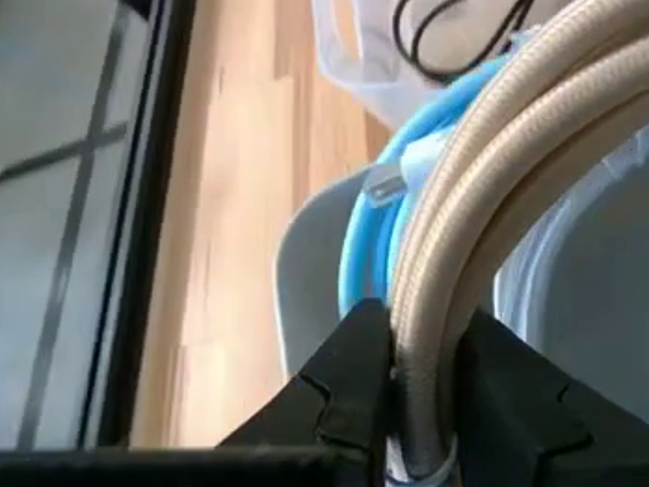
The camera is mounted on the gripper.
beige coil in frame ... YES
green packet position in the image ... not in frame
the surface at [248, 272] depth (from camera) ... 11.7 inches
